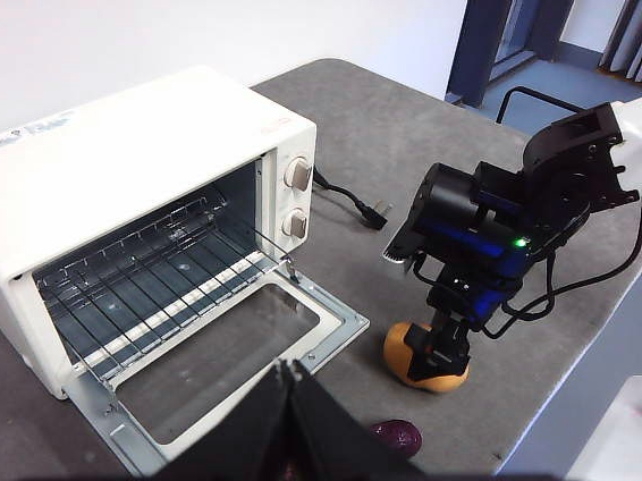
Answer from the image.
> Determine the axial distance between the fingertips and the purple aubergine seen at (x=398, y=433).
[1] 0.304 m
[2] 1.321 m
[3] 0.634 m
[1]
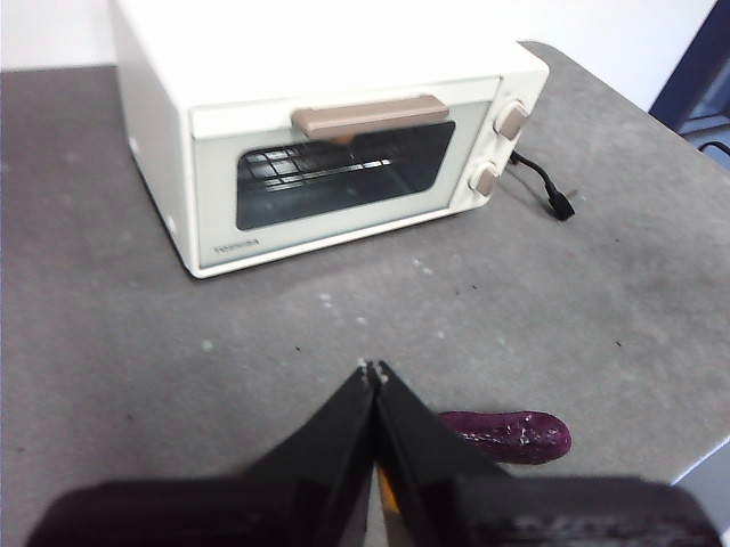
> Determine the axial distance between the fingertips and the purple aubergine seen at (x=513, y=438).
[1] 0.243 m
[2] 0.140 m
[1]
